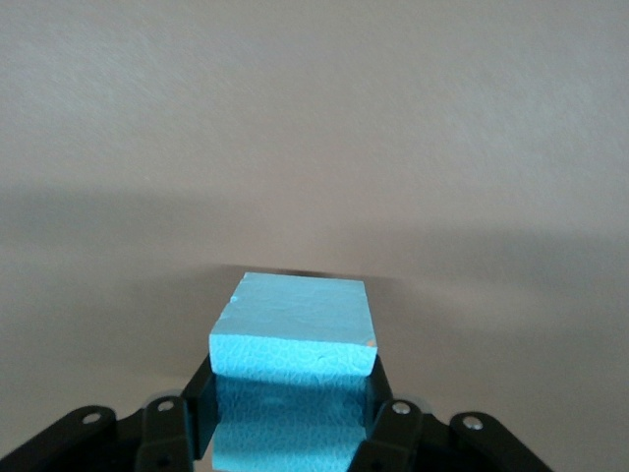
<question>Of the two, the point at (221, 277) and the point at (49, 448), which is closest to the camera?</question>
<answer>point at (49, 448)</answer>
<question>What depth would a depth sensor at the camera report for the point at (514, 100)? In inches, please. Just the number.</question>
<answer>8</answer>
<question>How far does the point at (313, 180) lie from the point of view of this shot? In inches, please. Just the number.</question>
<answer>8</answer>
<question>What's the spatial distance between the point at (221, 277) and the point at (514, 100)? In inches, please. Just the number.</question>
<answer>8</answer>
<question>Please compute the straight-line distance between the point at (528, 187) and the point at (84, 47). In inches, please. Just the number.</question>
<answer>10</answer>
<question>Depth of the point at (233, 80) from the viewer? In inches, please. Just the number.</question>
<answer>8</answer>
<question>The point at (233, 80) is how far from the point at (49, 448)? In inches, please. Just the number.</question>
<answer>7</answer>
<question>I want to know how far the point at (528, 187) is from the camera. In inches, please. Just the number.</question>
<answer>8</answer>
